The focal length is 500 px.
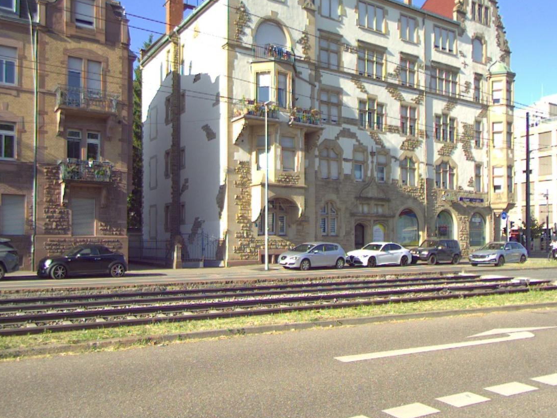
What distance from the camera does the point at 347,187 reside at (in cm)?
3508

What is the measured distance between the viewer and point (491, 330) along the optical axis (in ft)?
25.6

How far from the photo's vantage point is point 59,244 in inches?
928

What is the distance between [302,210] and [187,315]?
23383mm

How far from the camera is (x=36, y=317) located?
9140mm

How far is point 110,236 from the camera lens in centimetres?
2514

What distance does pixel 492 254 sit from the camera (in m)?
30.7

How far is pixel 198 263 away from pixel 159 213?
956 centimetres

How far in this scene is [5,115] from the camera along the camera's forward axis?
22.8 meters

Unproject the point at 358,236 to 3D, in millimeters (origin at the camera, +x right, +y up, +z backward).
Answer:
(5737, -1964, -36900)

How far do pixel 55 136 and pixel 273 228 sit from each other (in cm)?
1379

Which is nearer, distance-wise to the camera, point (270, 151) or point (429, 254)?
point (270, 151)

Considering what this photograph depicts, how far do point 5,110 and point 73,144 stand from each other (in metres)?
7.67

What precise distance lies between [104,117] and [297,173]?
11926mm

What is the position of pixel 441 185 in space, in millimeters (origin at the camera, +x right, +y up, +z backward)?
(12826, 1751, -40941)

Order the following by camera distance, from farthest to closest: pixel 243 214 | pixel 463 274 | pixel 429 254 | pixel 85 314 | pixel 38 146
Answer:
pixel 429 254 → pixel 243 214 → pixel 38 146 → pixel 463 274 → pixel 85 314

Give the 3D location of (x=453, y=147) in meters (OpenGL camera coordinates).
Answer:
(14.12, 4.74, -42.08)

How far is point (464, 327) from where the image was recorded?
7.96 m

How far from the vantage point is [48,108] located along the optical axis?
23726 millimetres

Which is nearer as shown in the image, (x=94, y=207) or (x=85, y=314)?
(x=85, y=314)

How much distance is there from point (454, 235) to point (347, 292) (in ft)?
100

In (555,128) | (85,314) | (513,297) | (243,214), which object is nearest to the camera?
(85,314)

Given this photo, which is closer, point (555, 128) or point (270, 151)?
point (270, 151)
